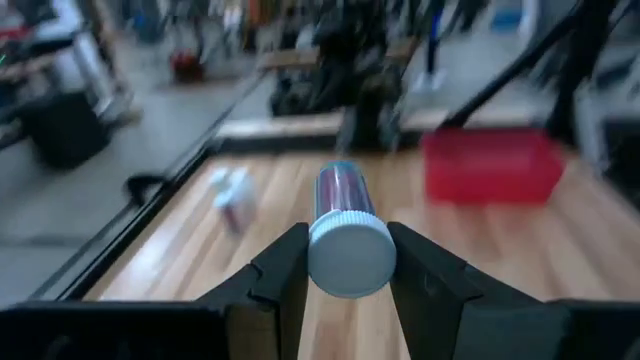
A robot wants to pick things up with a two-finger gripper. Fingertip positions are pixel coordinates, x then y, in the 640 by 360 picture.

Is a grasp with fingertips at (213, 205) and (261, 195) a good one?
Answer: Yes

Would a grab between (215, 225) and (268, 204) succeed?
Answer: No

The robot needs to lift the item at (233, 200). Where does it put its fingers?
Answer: [[214, 204], [259, 192]]

